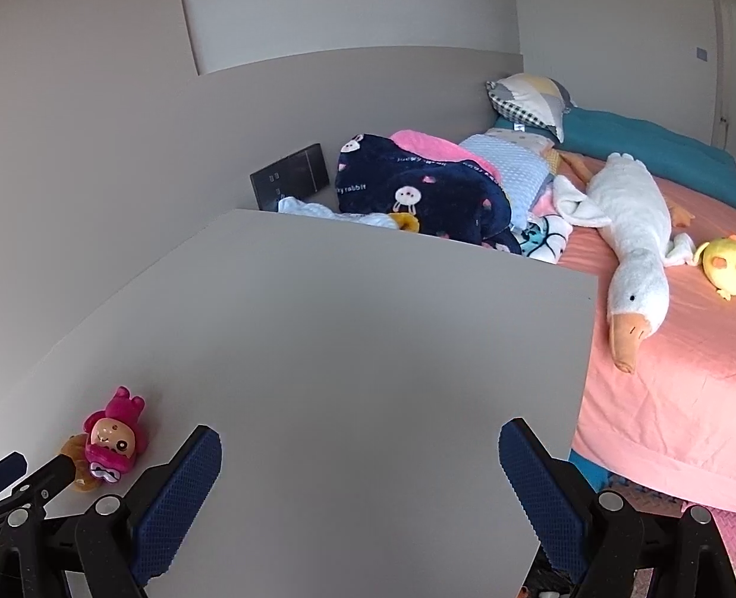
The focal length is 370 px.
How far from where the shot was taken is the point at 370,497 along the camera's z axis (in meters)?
0.173

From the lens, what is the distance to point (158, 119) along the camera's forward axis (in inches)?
14.72

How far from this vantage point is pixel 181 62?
367mm

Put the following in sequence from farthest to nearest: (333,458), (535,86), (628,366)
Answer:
(535,86) > (628,366) > (333,458)

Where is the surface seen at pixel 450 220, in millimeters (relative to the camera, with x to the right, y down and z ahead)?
(120, -116, 518)

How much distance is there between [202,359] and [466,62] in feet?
4.713

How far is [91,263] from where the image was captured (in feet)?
1.151

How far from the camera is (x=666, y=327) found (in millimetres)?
568

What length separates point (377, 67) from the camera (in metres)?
0.736

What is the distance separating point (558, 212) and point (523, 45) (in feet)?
6.946

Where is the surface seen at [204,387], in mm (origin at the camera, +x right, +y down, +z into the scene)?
(-122, 65, 248)

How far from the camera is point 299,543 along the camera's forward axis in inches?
6.10

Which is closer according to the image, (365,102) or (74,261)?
(74,261)

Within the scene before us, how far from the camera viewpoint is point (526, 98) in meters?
1.401

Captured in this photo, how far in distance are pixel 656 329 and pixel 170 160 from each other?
86.0 centimetres

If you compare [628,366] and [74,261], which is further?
[628,366]

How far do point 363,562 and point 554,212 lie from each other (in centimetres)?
90.4
